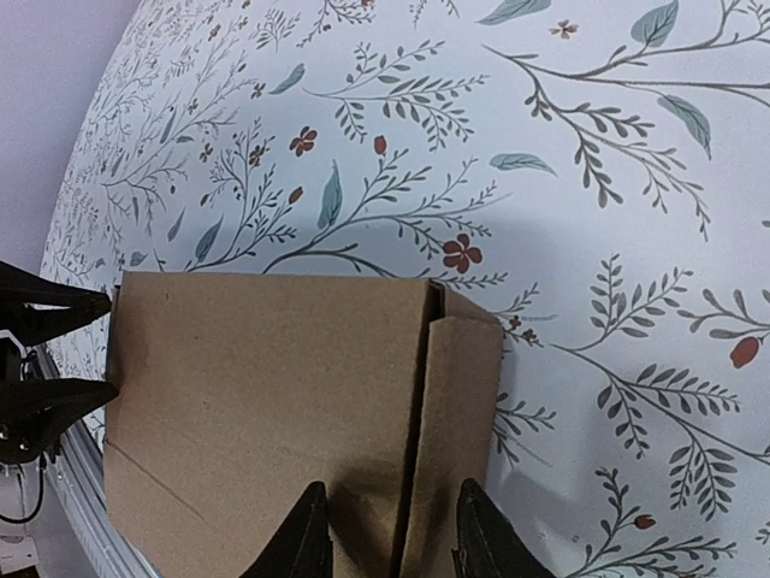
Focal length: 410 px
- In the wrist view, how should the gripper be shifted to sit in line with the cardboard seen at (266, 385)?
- Just 3.5 cm left and 1.4 cm up.
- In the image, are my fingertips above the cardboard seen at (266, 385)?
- No.
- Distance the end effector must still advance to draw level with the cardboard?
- Around 2.7 cm to go.
